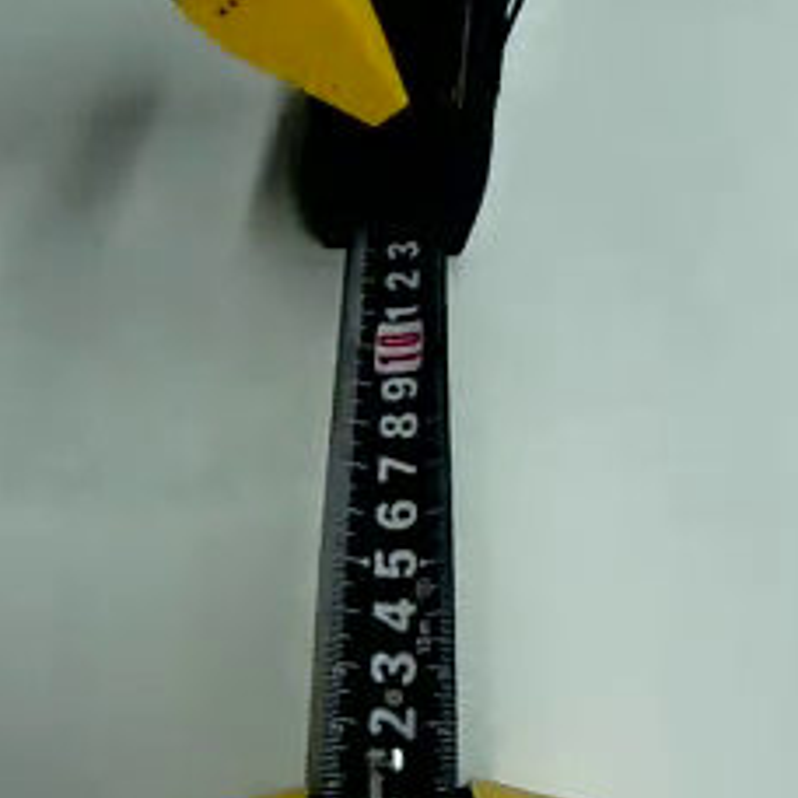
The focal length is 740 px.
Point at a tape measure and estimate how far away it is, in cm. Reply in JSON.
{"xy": [383, 775], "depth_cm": 11.3}
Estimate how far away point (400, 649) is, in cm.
12.4
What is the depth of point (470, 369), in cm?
17.2
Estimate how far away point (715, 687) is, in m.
0.14
